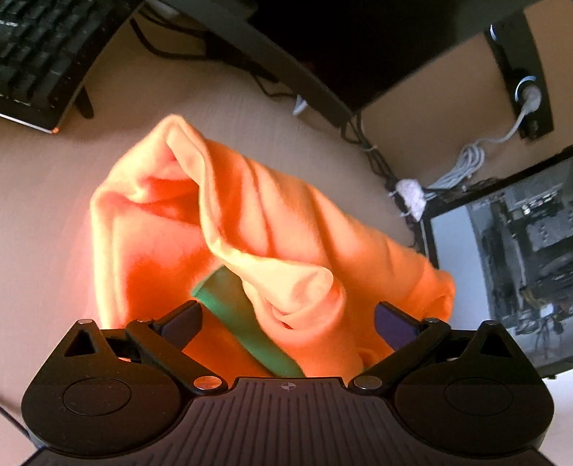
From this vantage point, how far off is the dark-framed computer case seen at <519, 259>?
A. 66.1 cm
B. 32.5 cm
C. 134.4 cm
B

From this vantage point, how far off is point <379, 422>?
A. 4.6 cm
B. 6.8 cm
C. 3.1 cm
A

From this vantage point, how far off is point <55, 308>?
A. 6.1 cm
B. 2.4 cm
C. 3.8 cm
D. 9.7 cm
D

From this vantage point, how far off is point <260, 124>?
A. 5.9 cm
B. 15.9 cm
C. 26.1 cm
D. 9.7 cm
C

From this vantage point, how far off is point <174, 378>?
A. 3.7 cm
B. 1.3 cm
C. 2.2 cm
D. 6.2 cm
D

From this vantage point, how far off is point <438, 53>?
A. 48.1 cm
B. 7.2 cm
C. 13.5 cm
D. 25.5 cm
C

